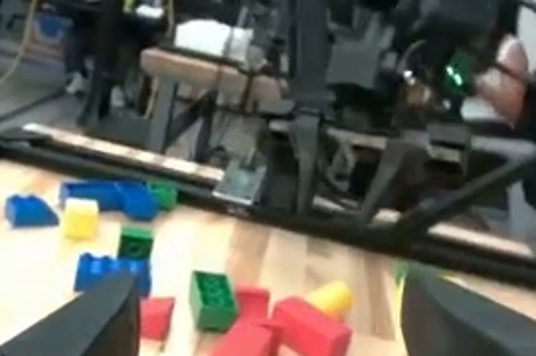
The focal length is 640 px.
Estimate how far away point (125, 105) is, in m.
4.030
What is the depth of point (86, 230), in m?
0.643
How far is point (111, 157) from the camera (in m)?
0.873
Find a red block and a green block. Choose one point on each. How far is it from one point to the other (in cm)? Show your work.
Red block: at (313, 335), depth ≈ 50.3 cm
Green block: at (212, 297), depth ≈ 53.4 cm
Gap in the image plane ≈ 8.3 cm
Depth gap = 53.4 - 50.3 = 3.1 cm
Straight-line distance = sqrt(gap in the image plane^2 + depth gap^2) = sqrt(8.3^2 + 3.1^2) = 8.9 cm
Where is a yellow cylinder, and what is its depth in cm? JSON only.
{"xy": [331, 297], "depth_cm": 57.8}
